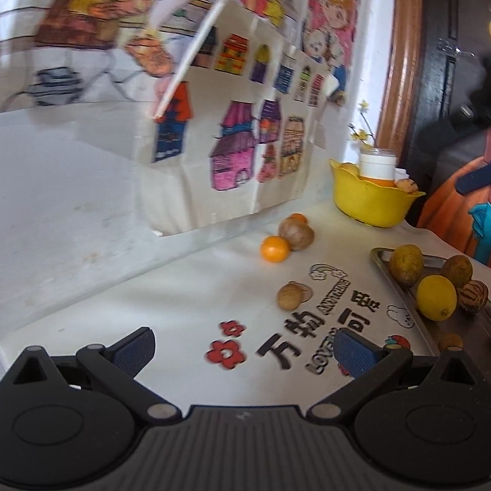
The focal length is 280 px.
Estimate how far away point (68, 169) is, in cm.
18.3
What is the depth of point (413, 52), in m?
0.444
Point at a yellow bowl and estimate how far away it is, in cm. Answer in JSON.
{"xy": [366, 201], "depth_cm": 50.4}
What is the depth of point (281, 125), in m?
0.374
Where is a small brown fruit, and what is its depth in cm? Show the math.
Location: (297, 232)
Opposite edges: (282, 220), (308, 246)
Size in the image = √((308 − 282)² + (246 − 220)²) = 37 px
True size ≈ 5.1 cm
Distance from the camera = focal length × true size / size in the image = 280 × 5.1 / 37 = 38.6 cm
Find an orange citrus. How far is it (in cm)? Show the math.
Location: (274, 247)
Opposite edges: (260, 249), (289, 249)
Size in the image = 289 − 260 = 29 px
True size ≈ 3.7 cm
Distance from the camera = focal length × true size / size in the image = 280 × 3.7 / 29 = 35.7 cm
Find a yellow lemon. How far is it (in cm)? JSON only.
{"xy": [435, 294], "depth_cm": 27.5}
